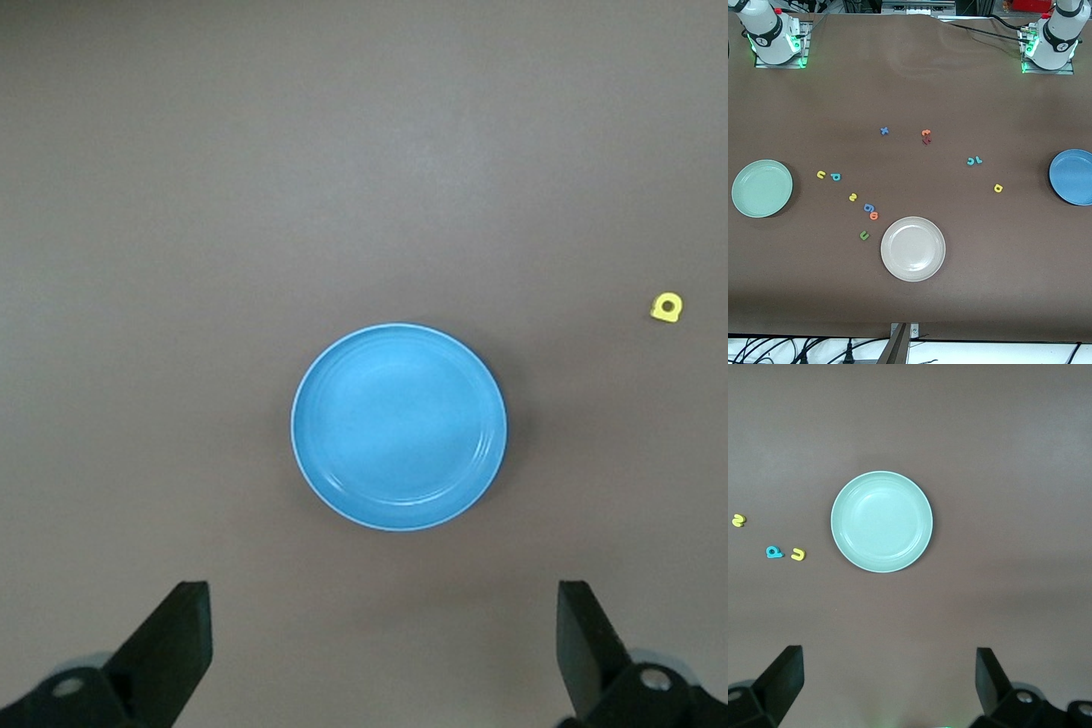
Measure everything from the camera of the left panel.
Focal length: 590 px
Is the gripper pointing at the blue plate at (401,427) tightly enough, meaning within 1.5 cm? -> No
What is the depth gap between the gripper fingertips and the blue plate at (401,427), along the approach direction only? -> The blue plate at (401,427): 15.5 in.
